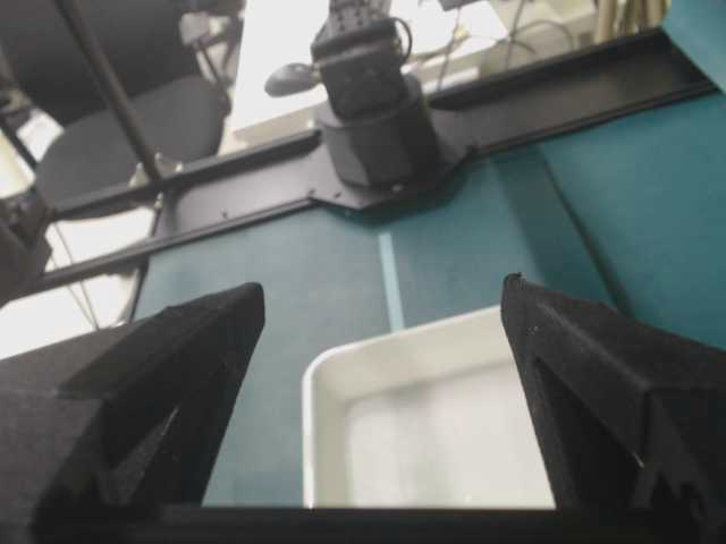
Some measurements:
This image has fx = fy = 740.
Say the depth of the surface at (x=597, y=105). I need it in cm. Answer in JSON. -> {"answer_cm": 85}
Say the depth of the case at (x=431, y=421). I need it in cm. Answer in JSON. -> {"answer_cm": 57}
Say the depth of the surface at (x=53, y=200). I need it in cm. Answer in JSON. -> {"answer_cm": 162}
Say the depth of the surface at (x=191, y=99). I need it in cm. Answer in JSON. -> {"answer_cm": 181}
